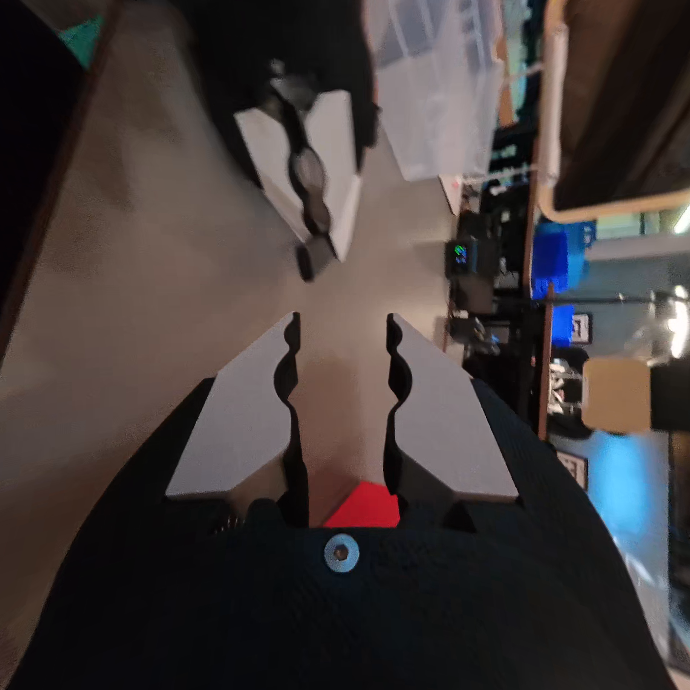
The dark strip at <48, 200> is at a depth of 5 inches.
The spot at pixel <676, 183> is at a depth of 19 inches.
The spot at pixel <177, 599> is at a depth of 2 inches.
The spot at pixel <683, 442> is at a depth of 112 inches.
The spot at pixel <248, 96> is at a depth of 6 inches.
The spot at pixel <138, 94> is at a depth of 6 inches.
